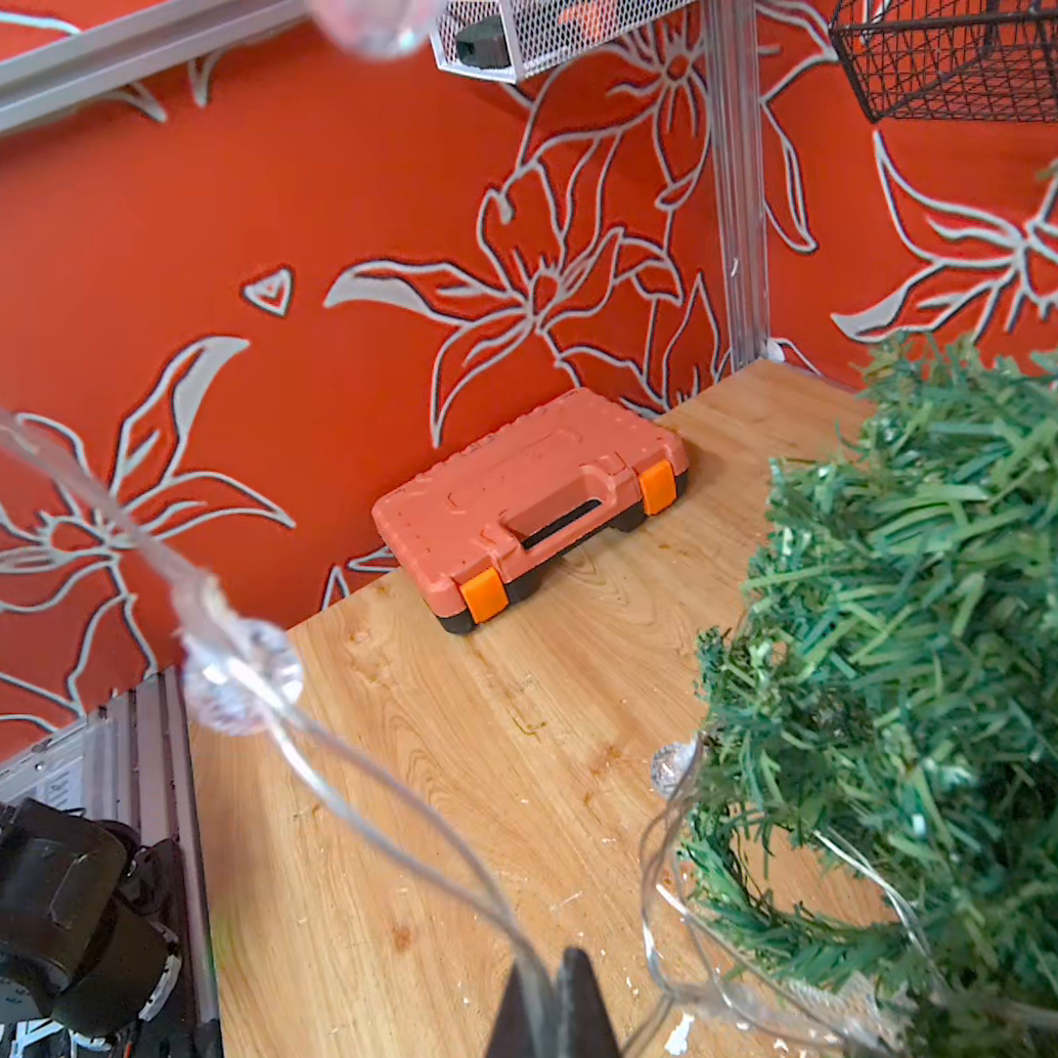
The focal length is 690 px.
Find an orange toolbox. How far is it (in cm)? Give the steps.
Location: (584, 467)
Endpoints: (410, 573), (651, 423)
Size in pixels = √((651 − 410)² + (573 − 423)²) = 284 px
Actual size ≈ 26.3 cm
Depth = focal length × actual size / size in pixels = 690 × 26.3 / 284 = 63.9 cm
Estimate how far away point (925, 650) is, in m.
0.146
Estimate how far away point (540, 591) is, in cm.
62.3
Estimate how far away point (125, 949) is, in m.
0.409
